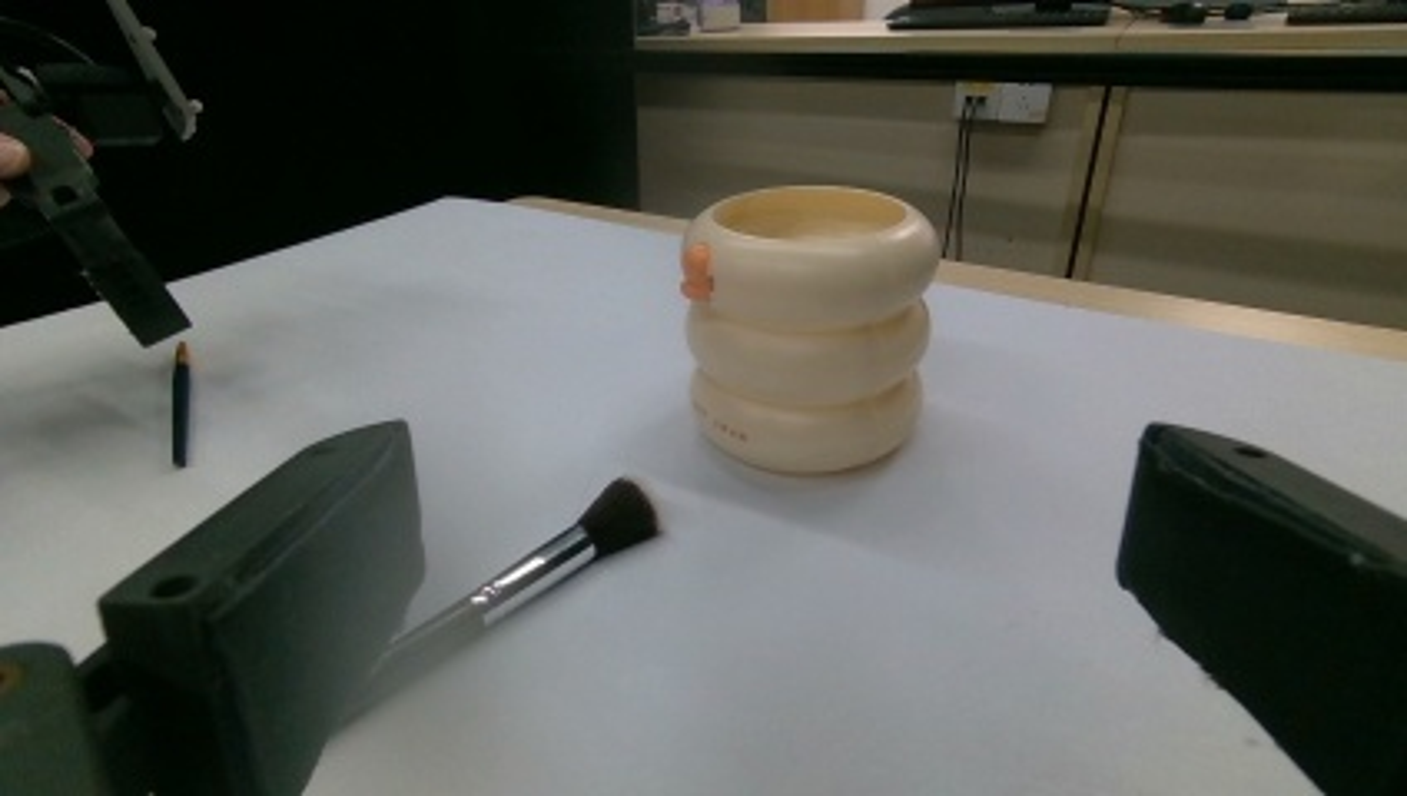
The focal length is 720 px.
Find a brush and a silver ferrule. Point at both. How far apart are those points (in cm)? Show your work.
Brush: pixel (618, 522), depth ≈ 26.2 cm
Silver ferrule: pixel (569, 552), depth ≈ 25.2 cm
Difference across the image ≈ 1.8 cm
Depth difference = 26.2 − 25.2 = 1.0 cm
Total distance = √(difference across the image² + depth difference²) = √(1.8² + 1.0²) = 2.1 cm
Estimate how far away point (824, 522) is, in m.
0.27
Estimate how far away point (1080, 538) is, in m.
0.26
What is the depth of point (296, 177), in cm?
119.3
